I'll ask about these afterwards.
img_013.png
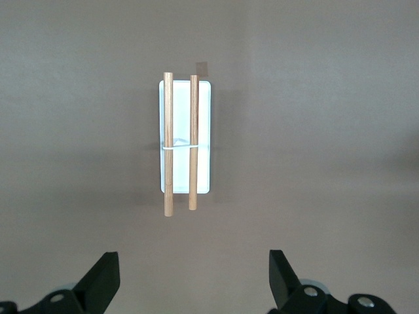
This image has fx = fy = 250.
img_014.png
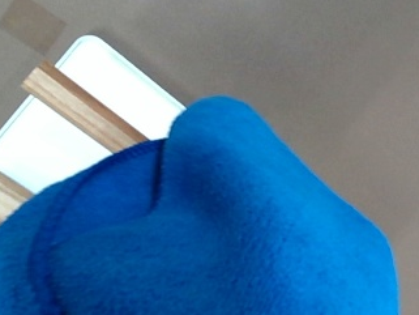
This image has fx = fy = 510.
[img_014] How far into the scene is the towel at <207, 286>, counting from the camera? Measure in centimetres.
10.7cm.
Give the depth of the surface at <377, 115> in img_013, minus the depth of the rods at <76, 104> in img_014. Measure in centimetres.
33.5cm.
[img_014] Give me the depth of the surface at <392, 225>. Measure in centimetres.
37.9cm.
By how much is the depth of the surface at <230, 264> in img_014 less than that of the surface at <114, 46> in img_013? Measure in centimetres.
39.8cm.
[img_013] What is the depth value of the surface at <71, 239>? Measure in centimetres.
57.6cm.
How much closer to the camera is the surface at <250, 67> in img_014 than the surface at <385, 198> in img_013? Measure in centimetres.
24.9cm.
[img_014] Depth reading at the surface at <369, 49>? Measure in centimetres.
35.1cm.
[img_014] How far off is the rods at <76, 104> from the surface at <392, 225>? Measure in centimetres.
26.4cm.
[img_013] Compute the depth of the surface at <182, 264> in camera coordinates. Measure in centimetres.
59.9cm.
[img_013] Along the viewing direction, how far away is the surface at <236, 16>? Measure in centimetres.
50.7cm.
